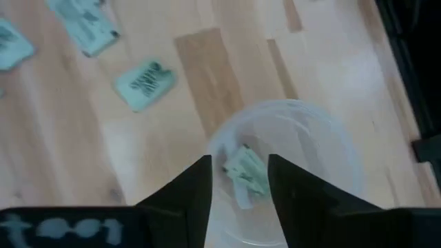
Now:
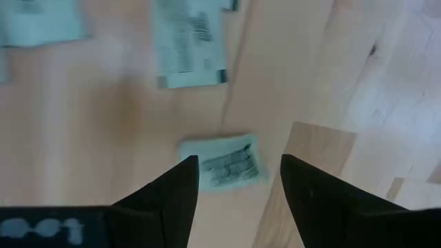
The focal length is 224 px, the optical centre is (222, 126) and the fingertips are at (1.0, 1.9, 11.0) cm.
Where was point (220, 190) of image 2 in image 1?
[153, 101]
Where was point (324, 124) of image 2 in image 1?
[193, 29]
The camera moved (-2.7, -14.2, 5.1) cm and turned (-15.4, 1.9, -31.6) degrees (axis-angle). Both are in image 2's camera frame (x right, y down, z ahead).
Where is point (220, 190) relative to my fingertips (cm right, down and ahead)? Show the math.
Match in image 1: (153, 101)
Lens distortion: small
Without the rotation = (153, 101) rotated by (15.4, -1.9, 31.6) degrees = (182, 0)
Shift in y = 0 - 190 = -190 px
Pixels from centre = 0 - 126 = -126 px
Depth = (focal length * move down - pixels from centre * move ahead) / shift = (224 * (-14.2) - (-126) * 5.1) / (-190) = (-3180.8 - (-642.6)) / (-190) = -2538.2 / (-190) = 13.4 cm
Right of the camera = (x - centre x) * depth / focal length = (220 - 222) * 13.4 / 224 = -0.1 cm
Down from the camera = (y - centre y) * depth / focal length = (190 - 126) * 13.4 / 224 = 3.8 cm
From the fingertips = (right, down, depth) - fingertips = (-0.1, 3.8, 13.4) - (1.0, 1.9, 11.0) = (-1.1, 1.9, 2.4) cm
Would closing now pinch that exact spot? no
